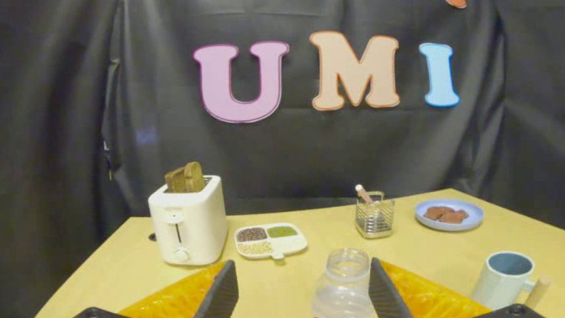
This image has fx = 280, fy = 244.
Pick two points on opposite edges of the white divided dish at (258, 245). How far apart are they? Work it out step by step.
Real size ≈ 16.0 cm
Edge pixels: (234, 241), (306, 241)
Apparent size = 306 − 234 = 72 px
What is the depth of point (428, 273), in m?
0.455
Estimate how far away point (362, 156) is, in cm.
96.0
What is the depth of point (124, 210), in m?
0.766
